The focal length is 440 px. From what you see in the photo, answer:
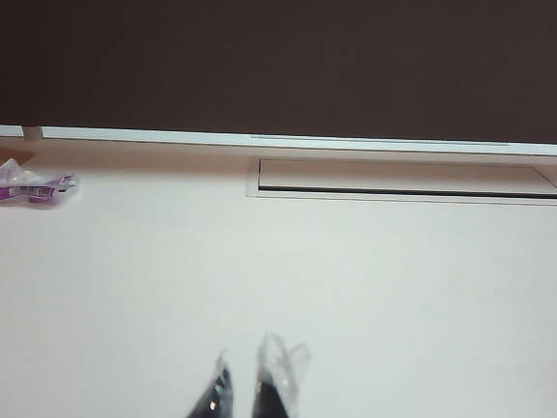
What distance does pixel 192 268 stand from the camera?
38.4cm

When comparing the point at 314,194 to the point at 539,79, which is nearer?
the point at 314,194

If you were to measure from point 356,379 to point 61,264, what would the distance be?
0.867ft

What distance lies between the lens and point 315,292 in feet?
1.184

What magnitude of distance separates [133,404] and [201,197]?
26.7cm

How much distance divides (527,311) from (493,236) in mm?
112

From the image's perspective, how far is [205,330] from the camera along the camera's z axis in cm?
31.9

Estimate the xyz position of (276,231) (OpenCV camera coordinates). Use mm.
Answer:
(-2, 22, 441)

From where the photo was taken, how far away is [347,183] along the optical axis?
543 millimetres

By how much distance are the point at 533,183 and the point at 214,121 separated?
428 millimetres

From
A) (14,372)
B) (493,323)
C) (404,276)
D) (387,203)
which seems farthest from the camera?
(387,203)

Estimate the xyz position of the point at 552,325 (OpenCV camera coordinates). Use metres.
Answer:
(0.211, 0.090, 0.335)

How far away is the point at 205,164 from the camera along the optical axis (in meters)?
0.578

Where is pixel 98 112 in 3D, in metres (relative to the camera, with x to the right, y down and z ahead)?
(-0.245, -0.132, 0.606)

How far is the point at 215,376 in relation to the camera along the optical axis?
0.935 feet

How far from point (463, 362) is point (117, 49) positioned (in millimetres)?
521

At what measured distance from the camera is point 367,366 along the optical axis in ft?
0.970

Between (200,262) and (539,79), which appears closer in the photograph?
(200,262)

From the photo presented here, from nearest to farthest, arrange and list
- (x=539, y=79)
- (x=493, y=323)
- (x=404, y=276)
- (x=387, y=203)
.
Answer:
(x=493, y=323)
(x=404, y=276)
(x=387, y=203)
(x=539, y=79)

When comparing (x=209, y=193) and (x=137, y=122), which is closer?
(x=209, y=193)

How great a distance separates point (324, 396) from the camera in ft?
0.898

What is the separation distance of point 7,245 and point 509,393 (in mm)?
422

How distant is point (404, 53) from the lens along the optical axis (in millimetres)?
557
